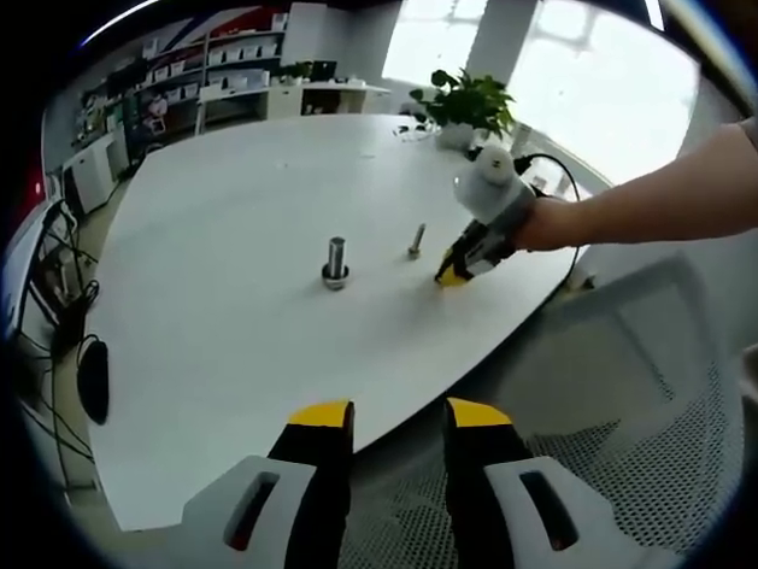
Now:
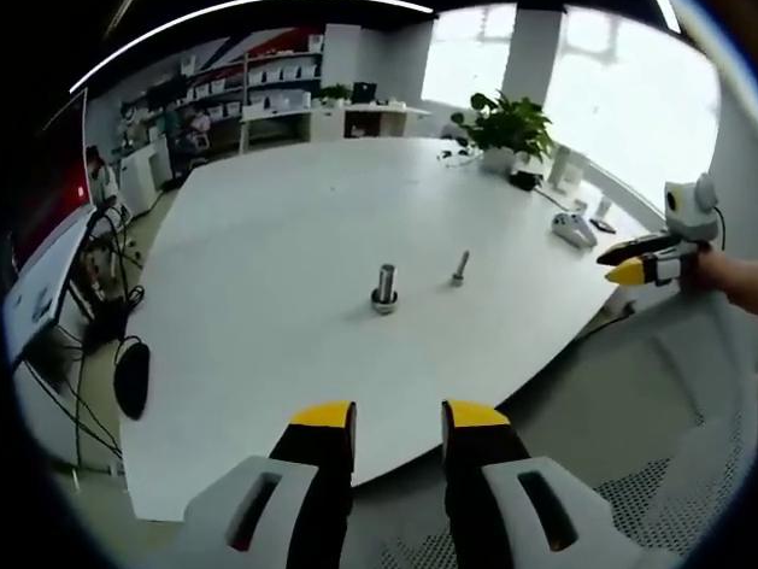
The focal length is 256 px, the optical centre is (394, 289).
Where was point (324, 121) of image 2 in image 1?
[282, 99]
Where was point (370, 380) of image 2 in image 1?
[326, 359]
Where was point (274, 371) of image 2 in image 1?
[228, 357]
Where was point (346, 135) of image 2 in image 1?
[303, 113]
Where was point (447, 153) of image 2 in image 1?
[404, 128]
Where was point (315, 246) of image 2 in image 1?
[266, 224]
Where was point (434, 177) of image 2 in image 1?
[390, 153]
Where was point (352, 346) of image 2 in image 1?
[305, 325]
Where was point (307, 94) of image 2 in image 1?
[266, 73]
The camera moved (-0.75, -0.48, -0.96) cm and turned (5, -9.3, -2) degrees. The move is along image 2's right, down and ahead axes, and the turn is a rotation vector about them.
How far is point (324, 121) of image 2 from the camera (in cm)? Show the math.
In image 1: (282, 99)
Lens distortion: too large to triangulate
Depth by eye ≈ 256.2 cm
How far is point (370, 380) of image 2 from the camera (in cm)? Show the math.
In image 1: (326, 359)
Lens distortion: small
Corrected for the turn = (326, 359) rotated by (-5, 9.3, 2) degrees = (365, 379)
Disparity in x = 365 − 370 = -5 px, too small to triangulate
Depth by eye ≈ 27.7 cm
